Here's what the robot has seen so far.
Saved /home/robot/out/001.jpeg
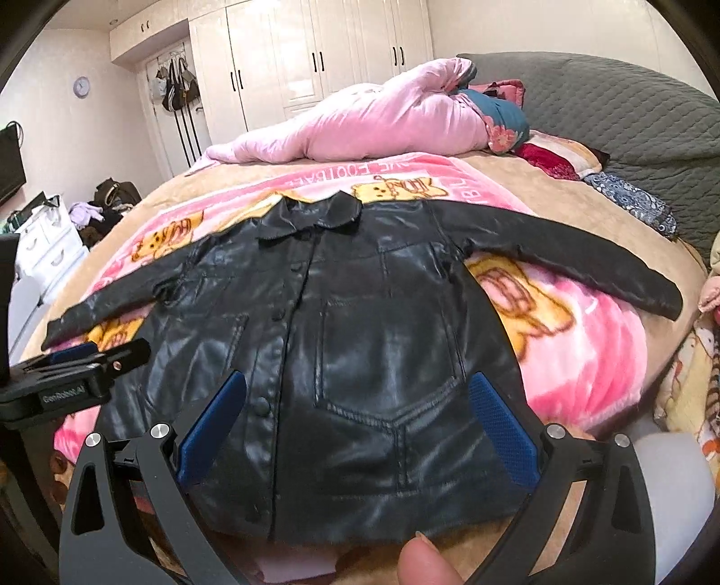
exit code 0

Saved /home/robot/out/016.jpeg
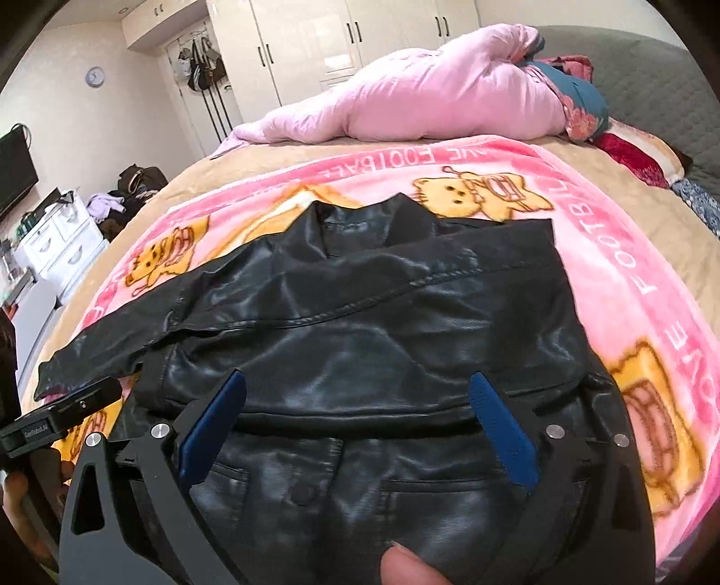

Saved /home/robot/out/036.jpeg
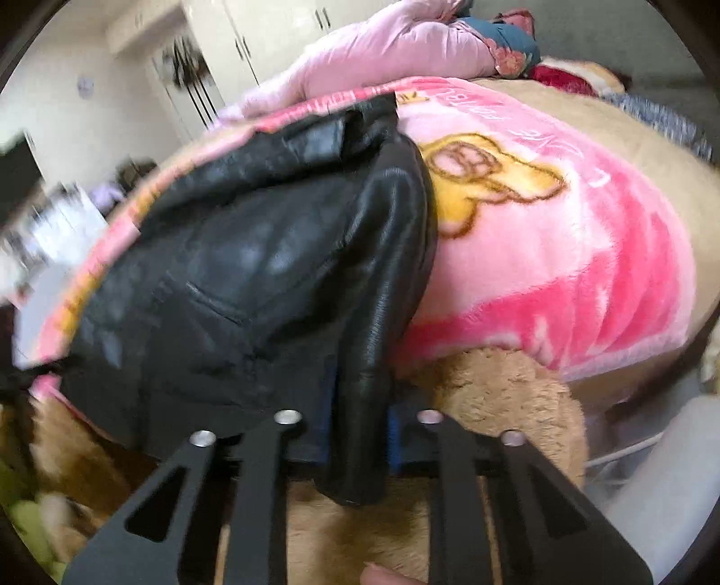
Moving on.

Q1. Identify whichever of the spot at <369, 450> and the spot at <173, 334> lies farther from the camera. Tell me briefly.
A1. The spot at <173, 334> is more distant.

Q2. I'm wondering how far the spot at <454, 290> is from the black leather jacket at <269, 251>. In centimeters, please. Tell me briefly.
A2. I get 11.4 cm.

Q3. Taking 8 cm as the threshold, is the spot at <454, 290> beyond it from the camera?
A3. Yes.

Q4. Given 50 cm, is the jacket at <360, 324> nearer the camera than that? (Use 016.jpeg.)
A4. Yes.

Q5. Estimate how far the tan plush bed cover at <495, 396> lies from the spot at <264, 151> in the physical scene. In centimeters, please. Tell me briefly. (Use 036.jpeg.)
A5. It's about 32.8 cm.

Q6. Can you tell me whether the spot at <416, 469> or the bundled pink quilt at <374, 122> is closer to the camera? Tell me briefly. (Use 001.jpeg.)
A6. The spot at <416, 469> is in front.

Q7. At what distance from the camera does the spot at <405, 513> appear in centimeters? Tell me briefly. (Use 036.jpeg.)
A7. About 9.3 cm.

